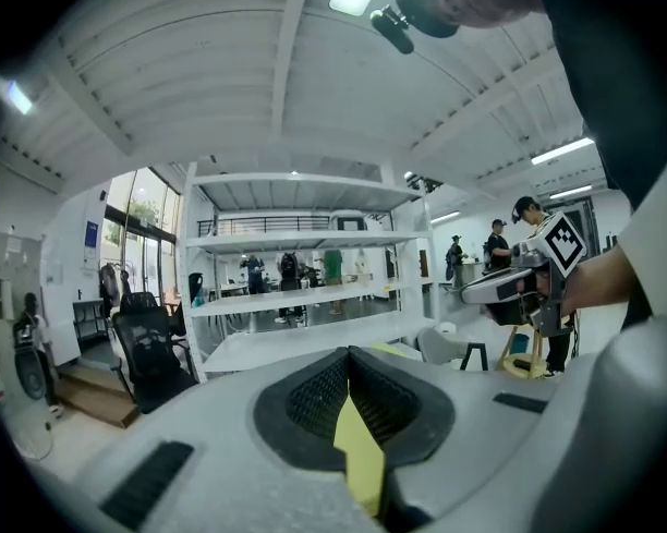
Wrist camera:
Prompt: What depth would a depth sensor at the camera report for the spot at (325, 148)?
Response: about 168 centimeters

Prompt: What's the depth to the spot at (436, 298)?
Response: about 144 centimeters

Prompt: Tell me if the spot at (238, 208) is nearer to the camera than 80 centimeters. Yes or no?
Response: no

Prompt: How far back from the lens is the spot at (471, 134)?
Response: about 145 centimeters

